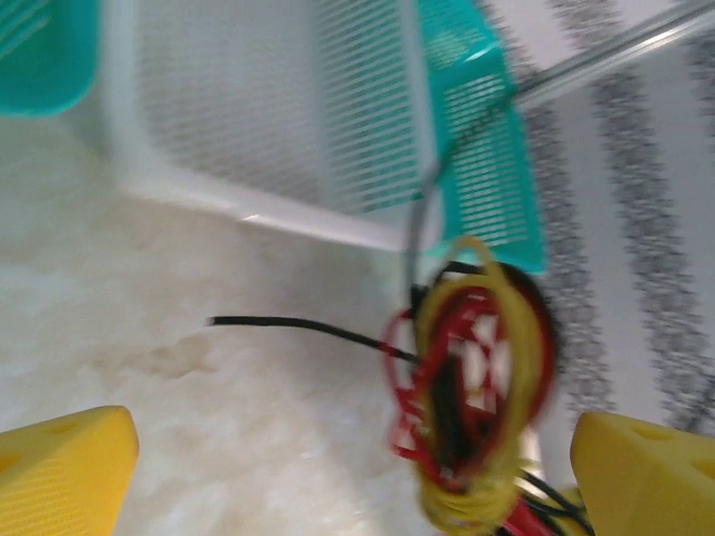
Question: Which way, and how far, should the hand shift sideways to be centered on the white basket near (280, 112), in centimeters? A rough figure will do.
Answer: It comes to 7 cm to the left.

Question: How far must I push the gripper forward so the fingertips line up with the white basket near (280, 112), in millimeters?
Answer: 347 mm or so.

